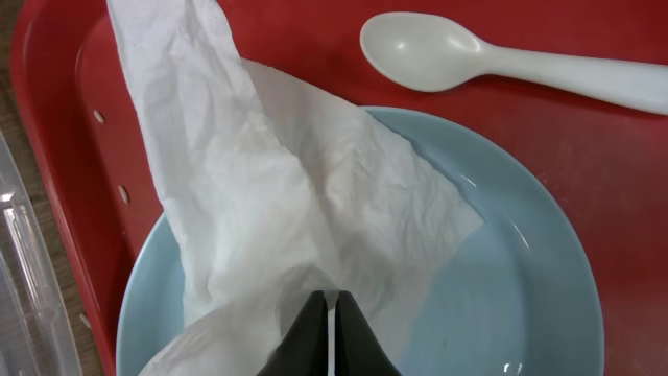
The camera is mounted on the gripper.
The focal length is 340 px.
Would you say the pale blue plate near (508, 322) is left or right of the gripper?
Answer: Right!
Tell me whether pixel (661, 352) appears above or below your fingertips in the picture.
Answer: In the picture, pixel (661, 352) is below the fingertips.
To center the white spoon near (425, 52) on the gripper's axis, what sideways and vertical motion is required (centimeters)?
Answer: You'd move 3.9 cm right and 6.1 cm up.
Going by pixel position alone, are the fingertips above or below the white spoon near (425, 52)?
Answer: In the picture, the fingertips are below the white spoon near (425, 52).
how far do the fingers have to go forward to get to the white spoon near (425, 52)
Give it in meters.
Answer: Around 0.083 m to go.
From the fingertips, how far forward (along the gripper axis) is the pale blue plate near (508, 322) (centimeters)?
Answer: The pale blue plate near (508, 322): 3.6 cm.
